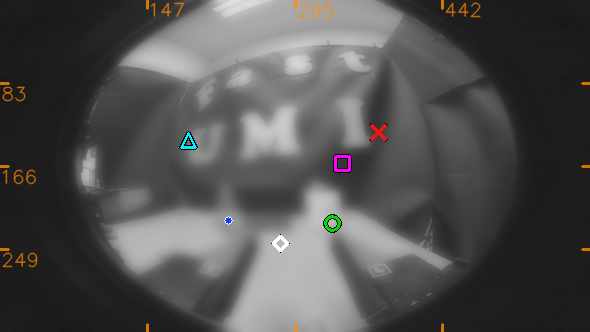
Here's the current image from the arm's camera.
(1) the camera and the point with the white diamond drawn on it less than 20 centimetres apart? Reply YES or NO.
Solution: NO
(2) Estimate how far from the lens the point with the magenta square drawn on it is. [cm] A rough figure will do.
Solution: 73
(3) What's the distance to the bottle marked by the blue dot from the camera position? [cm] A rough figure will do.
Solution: 36
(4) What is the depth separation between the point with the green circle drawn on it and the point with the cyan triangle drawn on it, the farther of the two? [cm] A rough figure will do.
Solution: 46
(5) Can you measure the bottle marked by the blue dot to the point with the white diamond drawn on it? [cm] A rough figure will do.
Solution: 21
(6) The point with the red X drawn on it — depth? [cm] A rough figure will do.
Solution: 67
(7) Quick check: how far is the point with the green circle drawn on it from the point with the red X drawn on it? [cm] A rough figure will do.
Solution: 56
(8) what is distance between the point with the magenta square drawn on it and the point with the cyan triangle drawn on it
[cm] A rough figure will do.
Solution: 119
